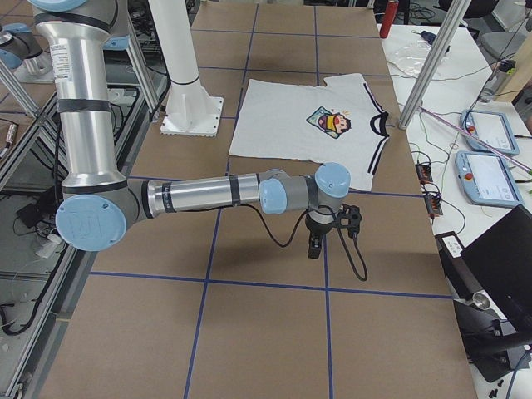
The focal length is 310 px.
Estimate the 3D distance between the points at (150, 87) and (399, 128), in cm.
115.0
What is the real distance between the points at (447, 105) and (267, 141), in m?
1.09
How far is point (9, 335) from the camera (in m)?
1.59
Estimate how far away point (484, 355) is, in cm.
94.9
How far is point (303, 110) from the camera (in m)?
1.51
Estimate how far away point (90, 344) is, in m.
0.91
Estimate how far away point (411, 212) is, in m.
1.18
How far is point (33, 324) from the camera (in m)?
1.63
